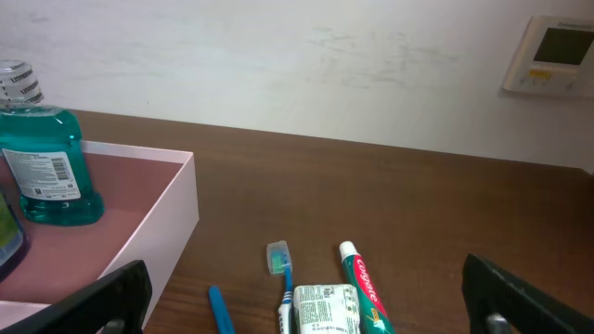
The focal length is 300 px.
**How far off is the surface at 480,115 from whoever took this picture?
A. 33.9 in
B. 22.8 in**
B. 22.8 in

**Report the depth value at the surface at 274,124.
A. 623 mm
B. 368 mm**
A. 623 mm

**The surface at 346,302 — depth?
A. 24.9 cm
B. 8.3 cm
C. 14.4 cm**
A. 24.9 cm

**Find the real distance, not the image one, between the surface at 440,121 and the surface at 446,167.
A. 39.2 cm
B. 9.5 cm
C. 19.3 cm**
B. 9.5 cm

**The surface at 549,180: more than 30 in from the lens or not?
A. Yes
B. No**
B. No

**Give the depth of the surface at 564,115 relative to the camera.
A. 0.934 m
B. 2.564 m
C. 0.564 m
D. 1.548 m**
C. 0.564 m

